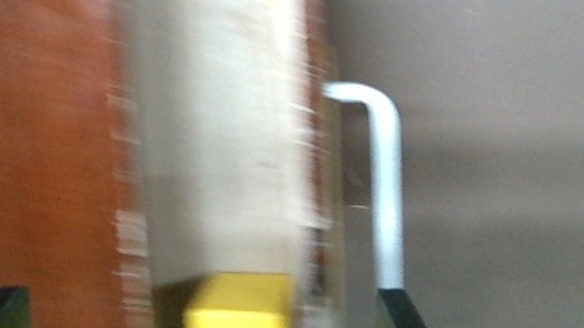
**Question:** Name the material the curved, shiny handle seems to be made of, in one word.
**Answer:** metal

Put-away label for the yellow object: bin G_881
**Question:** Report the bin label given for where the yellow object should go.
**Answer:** G_881

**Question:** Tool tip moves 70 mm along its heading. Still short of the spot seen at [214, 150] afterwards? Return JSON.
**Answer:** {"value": true}

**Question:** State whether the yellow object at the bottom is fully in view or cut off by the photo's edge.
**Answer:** cut off by the edge

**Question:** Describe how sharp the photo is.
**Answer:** blurry, with motion blur

